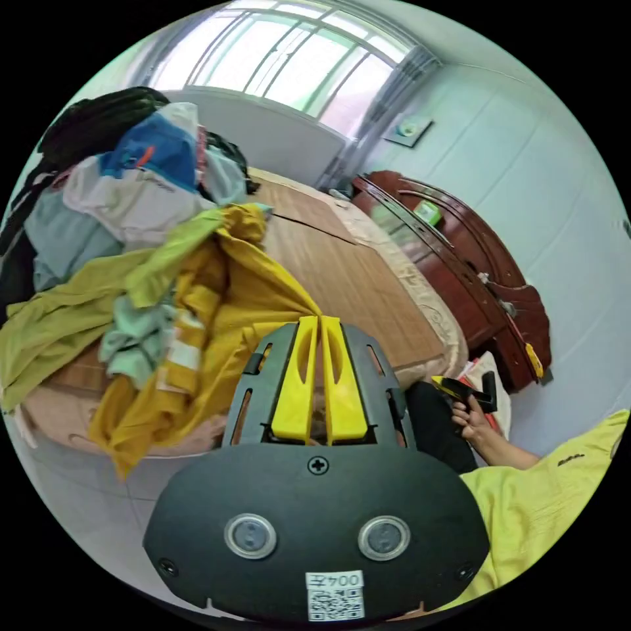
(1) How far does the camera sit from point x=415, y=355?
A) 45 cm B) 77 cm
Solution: B
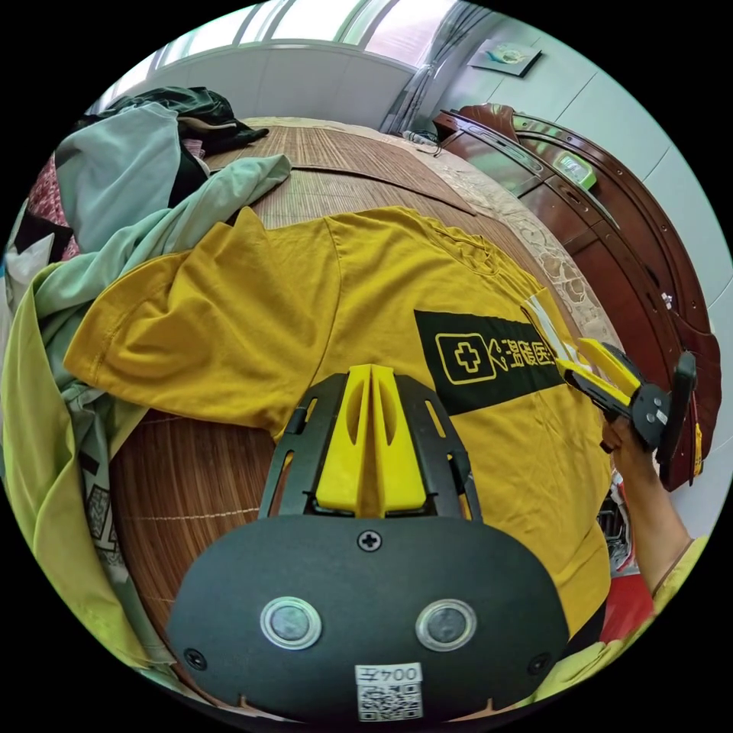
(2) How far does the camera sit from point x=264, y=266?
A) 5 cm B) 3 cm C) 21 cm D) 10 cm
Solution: C
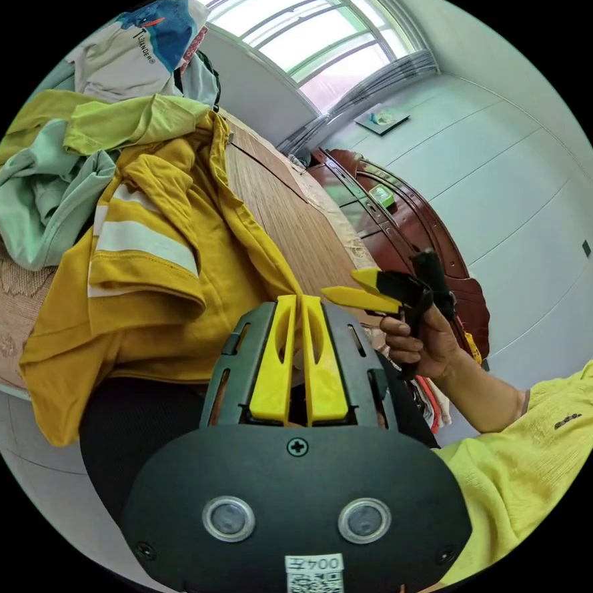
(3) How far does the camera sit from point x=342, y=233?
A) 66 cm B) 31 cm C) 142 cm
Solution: C
